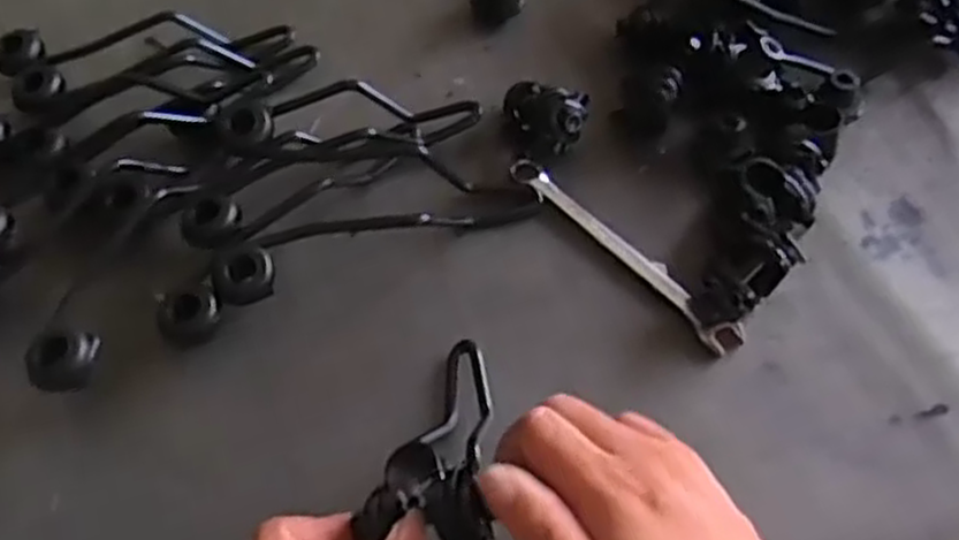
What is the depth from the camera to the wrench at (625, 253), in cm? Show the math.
Opposite edges: (509, 169), (740, 347)
True size parallel to the image plane ≈ 17.4 cm
Size in the image = √((740 - 509)² + (347 - 169)²) = 292 px
Focal length ≈ 880 px
Distance from the camera = focal length × true size / size in the image = 880 × 17.4 / 292 = 52.4 cm
